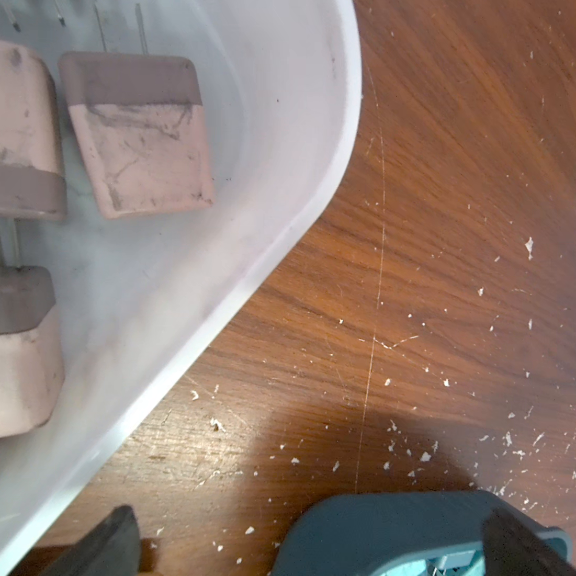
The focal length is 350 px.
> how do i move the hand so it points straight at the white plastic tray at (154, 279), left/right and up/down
64 mm left, 30 mm up
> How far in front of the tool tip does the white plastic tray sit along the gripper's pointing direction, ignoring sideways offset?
about 75 mm
